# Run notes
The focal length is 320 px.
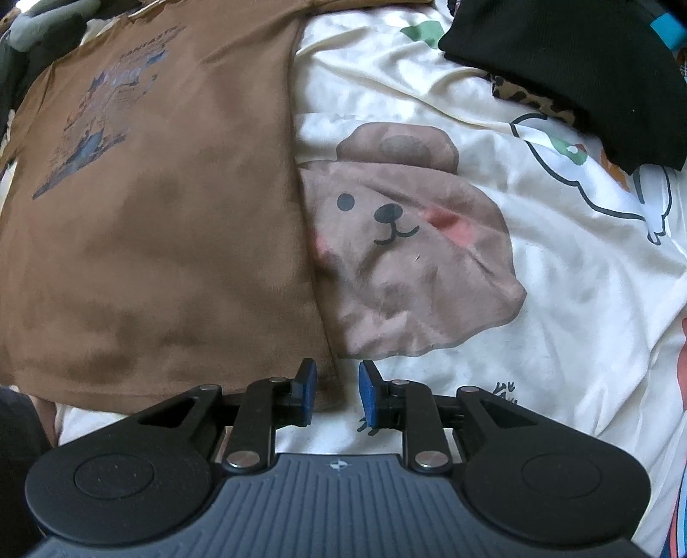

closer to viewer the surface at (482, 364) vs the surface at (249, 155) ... the surface at (482, 364)
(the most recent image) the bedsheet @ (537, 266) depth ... 0.173 meters
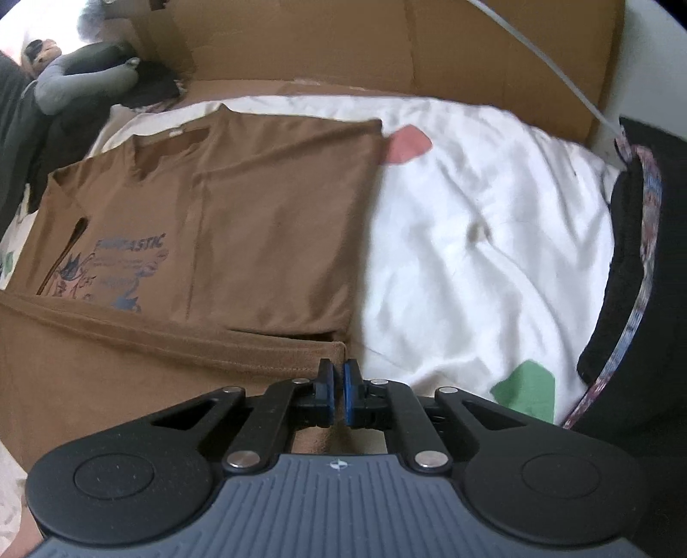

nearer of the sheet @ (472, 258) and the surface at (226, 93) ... the sheet @ (472, 258)
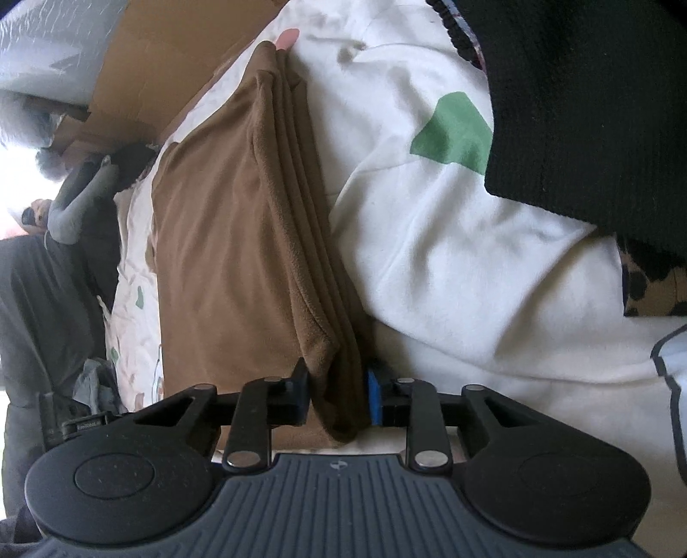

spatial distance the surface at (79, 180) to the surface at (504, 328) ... 1.022 meters
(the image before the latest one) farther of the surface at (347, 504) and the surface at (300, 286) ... the surface at (300, 286)
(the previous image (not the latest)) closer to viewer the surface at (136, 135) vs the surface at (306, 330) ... the surface at (306, 330)
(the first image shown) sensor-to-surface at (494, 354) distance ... 0.168 meters
